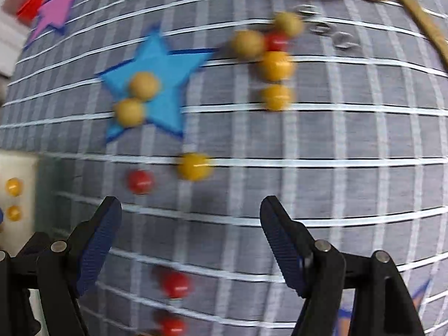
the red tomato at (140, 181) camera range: 17 cm
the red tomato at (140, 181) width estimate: 2 cm
